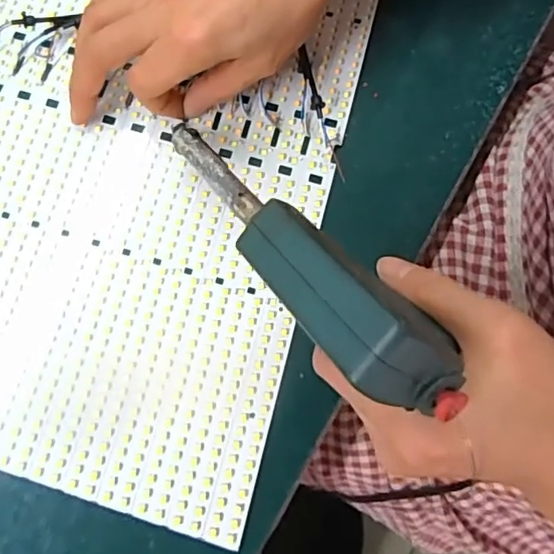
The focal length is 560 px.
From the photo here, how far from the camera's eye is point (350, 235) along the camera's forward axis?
1.055ft

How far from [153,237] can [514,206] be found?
222 mm

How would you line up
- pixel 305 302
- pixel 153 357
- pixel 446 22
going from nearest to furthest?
pixel 305 302 → pixel 153 357 → pixel 446 22

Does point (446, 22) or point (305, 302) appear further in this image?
point (446, 22)

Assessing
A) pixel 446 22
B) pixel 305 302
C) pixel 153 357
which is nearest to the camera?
pixel 305 302

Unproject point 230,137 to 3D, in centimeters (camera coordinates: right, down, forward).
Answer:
(-2.8, -8.3, 31.8)

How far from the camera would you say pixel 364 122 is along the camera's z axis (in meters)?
0.327

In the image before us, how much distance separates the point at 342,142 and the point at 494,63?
11.2cm

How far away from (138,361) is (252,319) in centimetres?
6.4

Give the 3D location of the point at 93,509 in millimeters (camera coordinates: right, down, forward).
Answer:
(-91, 109, 294)

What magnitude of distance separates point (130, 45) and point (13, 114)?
9.8 cm

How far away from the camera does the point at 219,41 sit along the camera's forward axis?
0.792 ft

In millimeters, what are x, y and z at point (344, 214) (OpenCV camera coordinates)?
(37, -38, 321)

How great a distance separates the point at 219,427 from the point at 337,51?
8.81 inches

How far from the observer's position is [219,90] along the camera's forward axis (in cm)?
28.6

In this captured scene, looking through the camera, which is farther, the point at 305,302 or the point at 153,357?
the point at 153,357

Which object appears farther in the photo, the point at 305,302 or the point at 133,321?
the point at 133,321

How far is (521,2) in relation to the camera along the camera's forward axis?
13.56 inches

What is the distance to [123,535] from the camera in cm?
29.5

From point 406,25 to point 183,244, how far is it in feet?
0.638

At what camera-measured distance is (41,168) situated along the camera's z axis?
0.306 metres

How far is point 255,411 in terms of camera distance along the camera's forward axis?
0.307m

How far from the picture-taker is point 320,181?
1.051ft
